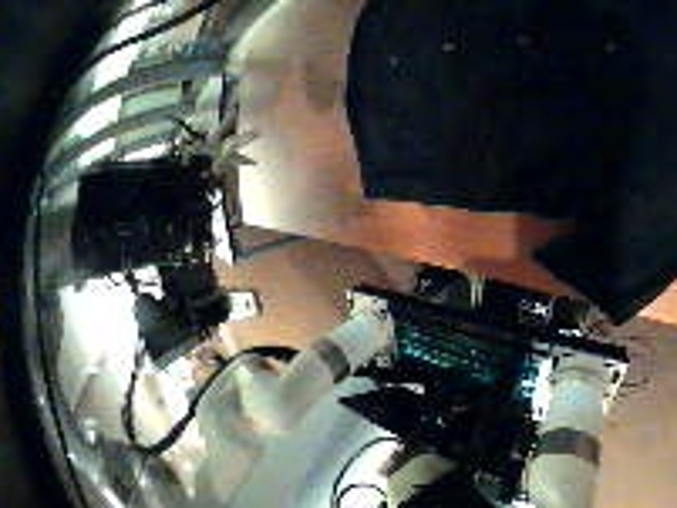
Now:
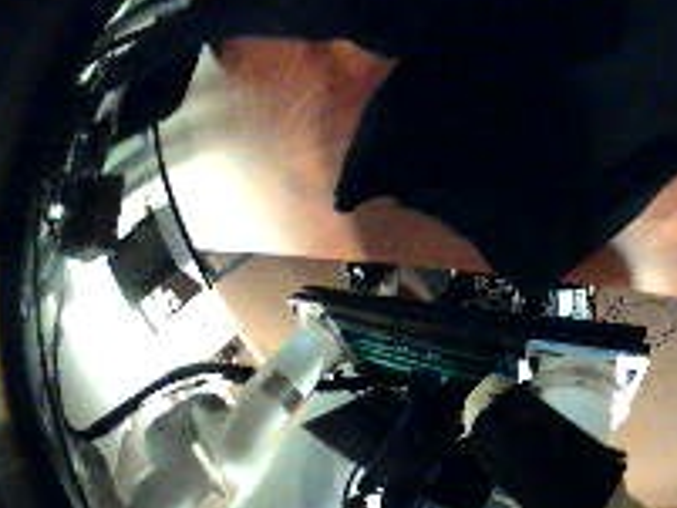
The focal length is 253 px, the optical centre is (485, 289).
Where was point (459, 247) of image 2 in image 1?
[543, 276]
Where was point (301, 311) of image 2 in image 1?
[358, 303]
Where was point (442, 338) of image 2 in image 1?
[490, 339]
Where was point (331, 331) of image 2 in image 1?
[385, 324]
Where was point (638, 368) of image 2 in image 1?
[622, 369]
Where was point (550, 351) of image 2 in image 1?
[568, 353]
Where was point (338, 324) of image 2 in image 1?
[395, 320]
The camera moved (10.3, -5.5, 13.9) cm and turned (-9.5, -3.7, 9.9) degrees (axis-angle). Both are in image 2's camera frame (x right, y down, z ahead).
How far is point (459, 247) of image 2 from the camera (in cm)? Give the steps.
Match in image 1: (543, 276)
Lens distortion: small
Corrected for the turn = (543, 276) rotated by (9.5, 3.7, -9.9) degrees = (555, 221)
Shift in x = 555 - 459 = 96 px
Pixels from centre = 555 - 485 = 70 px
Depth = (focal length * move right - pixels from centre * move ahead) / shift = (253 * 10.3 - 70 * 13.9) / 96 = (2605.9 - 973) / 96 = 1632.9 / 96 = 17.0 cm
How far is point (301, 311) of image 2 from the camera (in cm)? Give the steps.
Match in image 1: (358, 303)
Lens distortion: too large to triangulate
Depth: about 42.2 cm
